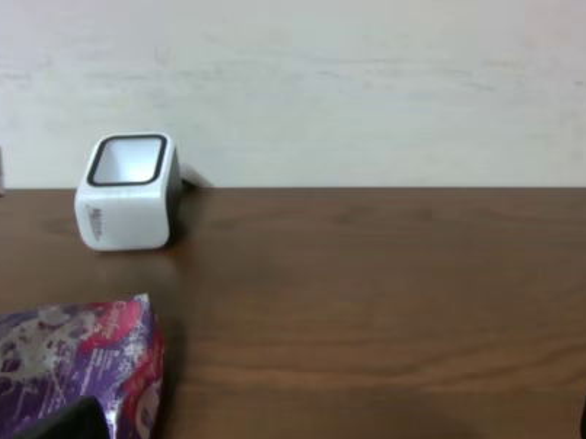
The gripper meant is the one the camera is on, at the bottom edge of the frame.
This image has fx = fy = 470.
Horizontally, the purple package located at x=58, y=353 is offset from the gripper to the left.
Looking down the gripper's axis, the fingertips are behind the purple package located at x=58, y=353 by 15.2 centimeters.
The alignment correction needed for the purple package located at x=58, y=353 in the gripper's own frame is 16.1 centimeters to the left and 9.1 centimeters down.
